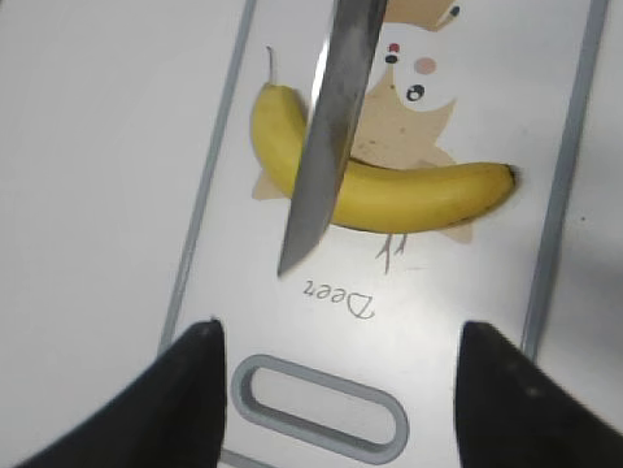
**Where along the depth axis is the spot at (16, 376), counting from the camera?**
47.3 cm.

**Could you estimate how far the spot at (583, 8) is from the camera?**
35.0 cm.

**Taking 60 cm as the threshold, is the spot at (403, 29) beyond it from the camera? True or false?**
False.

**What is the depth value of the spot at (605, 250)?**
34.0 cm.

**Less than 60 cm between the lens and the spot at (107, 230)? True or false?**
True.

